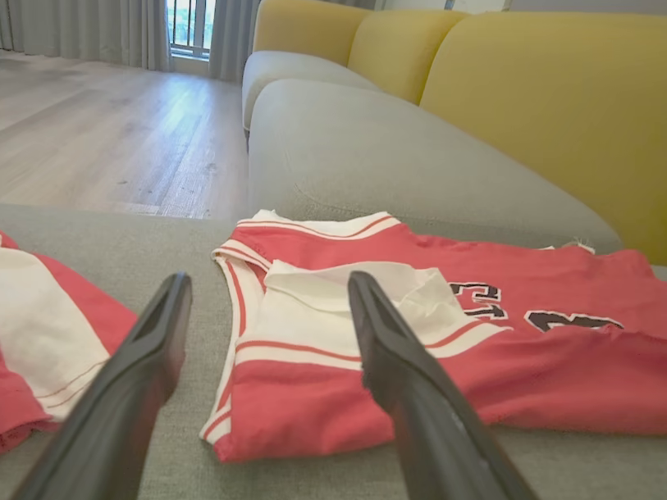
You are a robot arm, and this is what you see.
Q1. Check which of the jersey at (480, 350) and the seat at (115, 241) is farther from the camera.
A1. the seat

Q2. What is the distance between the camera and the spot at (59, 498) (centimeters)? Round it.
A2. 5 centimeters

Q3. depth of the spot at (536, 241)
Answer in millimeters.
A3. 625 millimeters

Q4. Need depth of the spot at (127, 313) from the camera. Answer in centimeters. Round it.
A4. 20 centimeters

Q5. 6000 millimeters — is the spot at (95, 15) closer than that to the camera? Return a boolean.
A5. true

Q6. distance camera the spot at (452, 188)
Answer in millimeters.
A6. 646 millimeters

